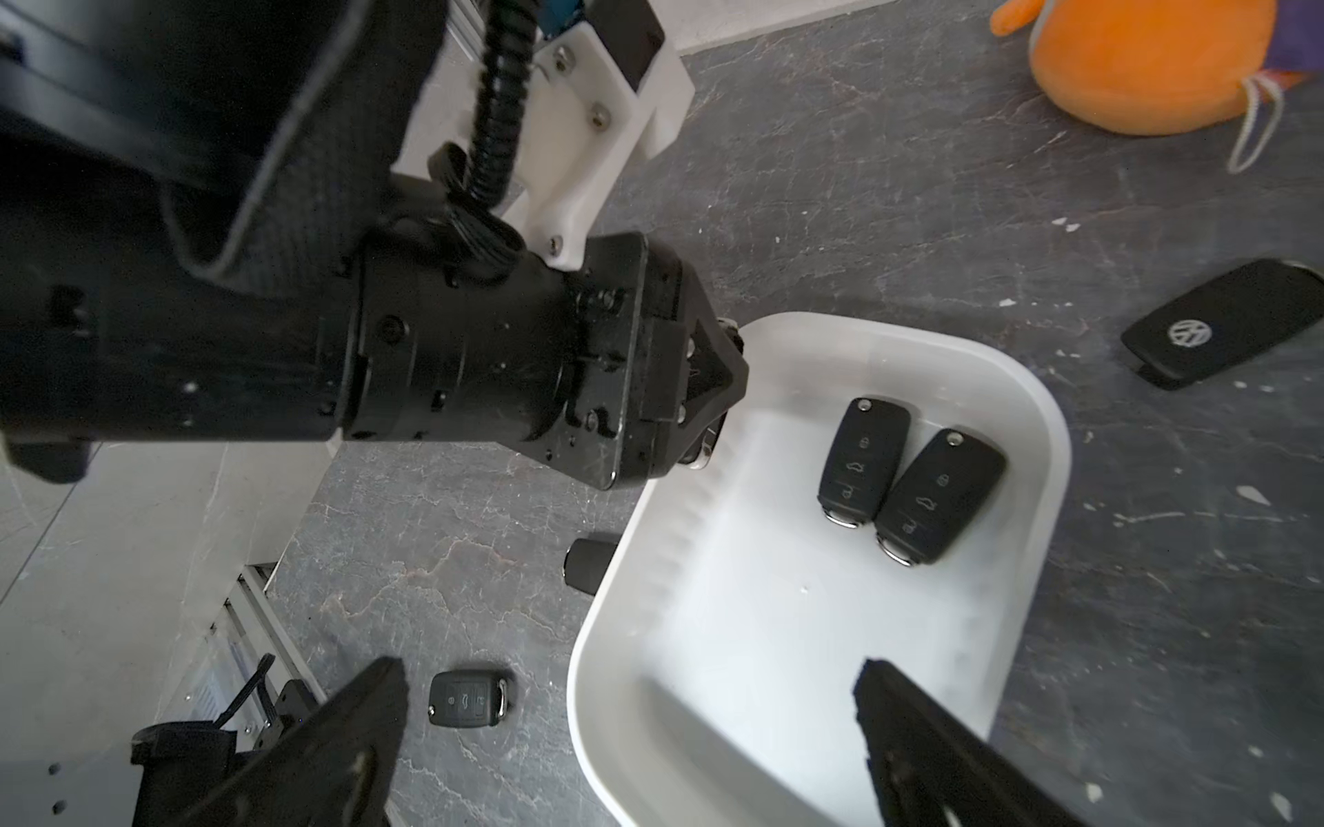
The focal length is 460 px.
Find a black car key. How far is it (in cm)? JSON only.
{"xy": [945, 486], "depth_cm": 22.8}
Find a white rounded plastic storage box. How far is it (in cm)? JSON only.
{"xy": [747, 604], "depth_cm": 27.0}
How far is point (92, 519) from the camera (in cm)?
48.6
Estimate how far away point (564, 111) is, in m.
0.141
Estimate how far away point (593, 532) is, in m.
0.347
